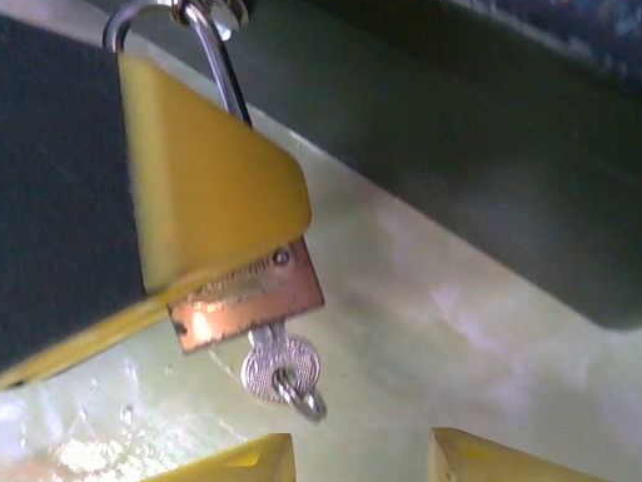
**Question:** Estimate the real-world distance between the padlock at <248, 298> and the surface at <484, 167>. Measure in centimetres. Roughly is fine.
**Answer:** Best guess: 5 cm.

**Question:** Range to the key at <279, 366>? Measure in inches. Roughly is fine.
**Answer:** 4 in or so.

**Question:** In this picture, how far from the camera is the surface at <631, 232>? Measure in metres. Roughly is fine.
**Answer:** That's 0.07 m.

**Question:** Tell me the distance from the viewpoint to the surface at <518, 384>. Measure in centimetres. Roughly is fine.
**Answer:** Somewhere near 12 cm.

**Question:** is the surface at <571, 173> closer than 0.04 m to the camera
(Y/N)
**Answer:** N

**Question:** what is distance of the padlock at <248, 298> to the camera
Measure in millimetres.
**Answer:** Roughly 95 mm.

